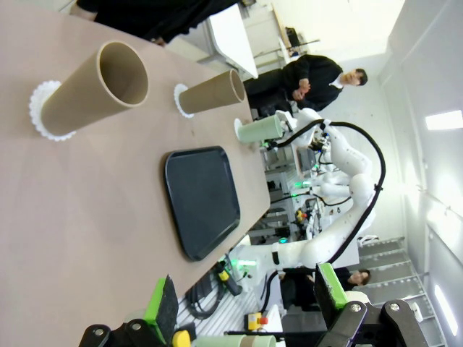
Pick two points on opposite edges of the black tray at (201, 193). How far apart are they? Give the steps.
Real size: about 26.3 cm
Opposite edges: (191, 149), (214, 247)
Size in the image = sqrt((214 - 191)^2 + (247 - 149)^2) = 101 px
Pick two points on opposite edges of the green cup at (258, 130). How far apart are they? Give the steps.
Real size: about 7.6 cm
Opposite edges: (258, 120), (259, 140)
Size in the image = sqrt((259 - 258)^2 + (140 - 120)^2) = 20 px
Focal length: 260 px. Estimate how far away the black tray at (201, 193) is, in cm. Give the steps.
Depth = focal length * real size / size in the image = 260 * 26.3 / 101 = 67.7 cm
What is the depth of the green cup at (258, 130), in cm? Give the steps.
Depth = focal length * real size / size in the image = 260 * 7.6 / 20 = 98.8 cm
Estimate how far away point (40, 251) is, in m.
0.275
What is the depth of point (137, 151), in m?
0.492
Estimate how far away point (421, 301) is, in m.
2.949
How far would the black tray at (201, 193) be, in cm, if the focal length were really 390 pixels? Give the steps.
Depth = focal length * real size / size in the image = 390 * 26.3 / 101 = 101.6 cm
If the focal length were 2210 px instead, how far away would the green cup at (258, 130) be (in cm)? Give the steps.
Depth = focal length * real size / size in the image = 2210 * 7.6 / 20 = 839.8 cm
